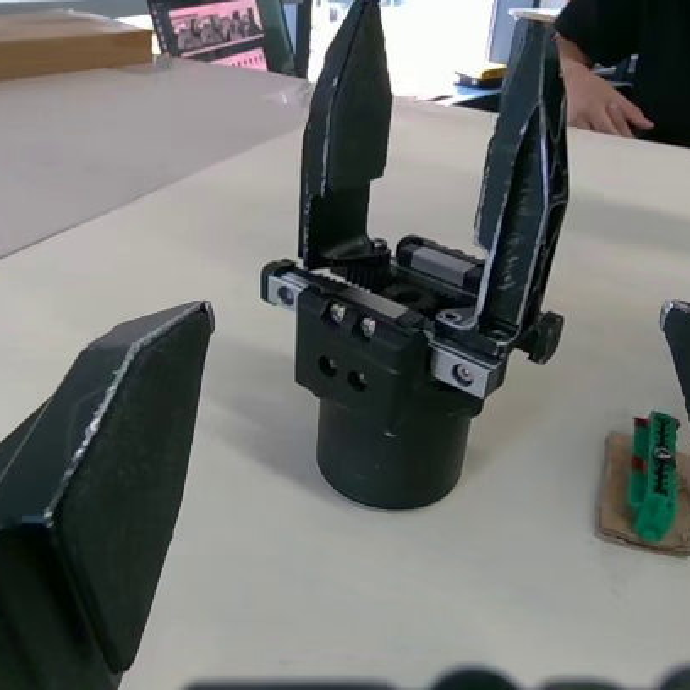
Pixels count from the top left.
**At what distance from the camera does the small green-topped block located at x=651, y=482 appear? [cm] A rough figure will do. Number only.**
20

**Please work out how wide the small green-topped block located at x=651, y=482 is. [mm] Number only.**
14

